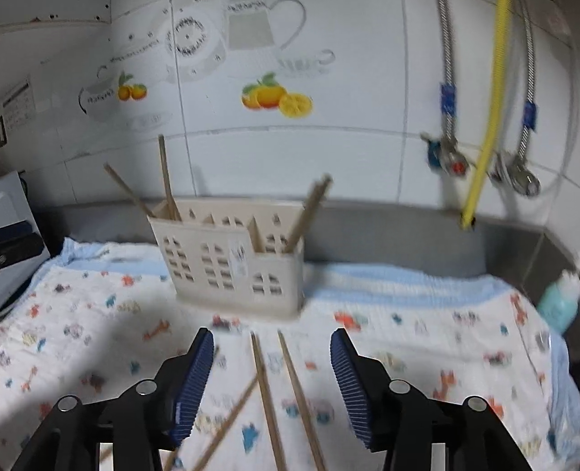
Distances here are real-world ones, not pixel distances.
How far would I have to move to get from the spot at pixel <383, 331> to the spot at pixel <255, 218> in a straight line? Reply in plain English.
The distance of the spot at pixel <383, 331> from the spot at pixel <255, 218> is about 224 mm.
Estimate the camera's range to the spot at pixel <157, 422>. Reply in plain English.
The picture puts the spot at pixel <157, 422> at a depth of 58 mm.
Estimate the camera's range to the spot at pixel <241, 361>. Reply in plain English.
The z-distance from the camera to the spot at pixel <241, 361> is 304 mm.
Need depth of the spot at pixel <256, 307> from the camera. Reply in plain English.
The spot at pixel <256, 307> sits 355 mm from the camera.
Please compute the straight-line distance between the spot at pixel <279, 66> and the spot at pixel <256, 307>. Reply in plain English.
In the real scene, the spot at pixel <279, 66> and the spot at pixel <256, 307> are separated by 334 mm, point to point.
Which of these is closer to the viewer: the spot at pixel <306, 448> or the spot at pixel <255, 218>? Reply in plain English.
Of the spot at pixel <306, 448> and the spot at pixel <255, 218>, the one in front from the camera's view is the spot at pixel <306, 448>.
